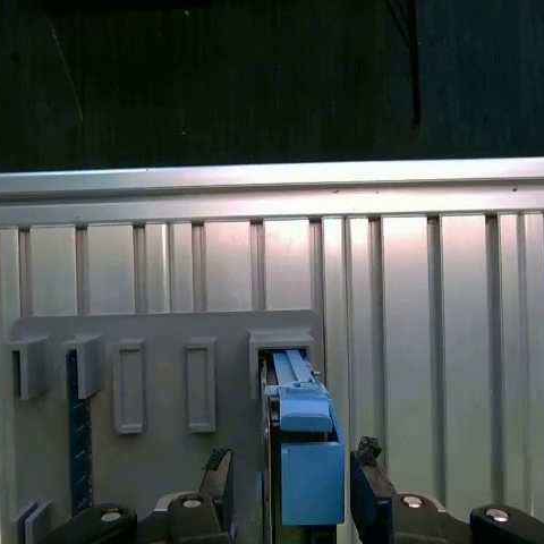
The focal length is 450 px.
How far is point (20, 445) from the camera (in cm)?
29.5
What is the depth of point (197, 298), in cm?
30.2
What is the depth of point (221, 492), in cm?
12.1
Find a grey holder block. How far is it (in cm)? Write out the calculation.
Position in the image: (200, 348)
Opposite edges: (201, 338), (201, 432)
Size in the image = 432 - 338 = 94 px
Real size ~ 6.0 cm
Depth = focal length * real size / size in the image = 450 * 6.0 / 94 = 28.7 cm
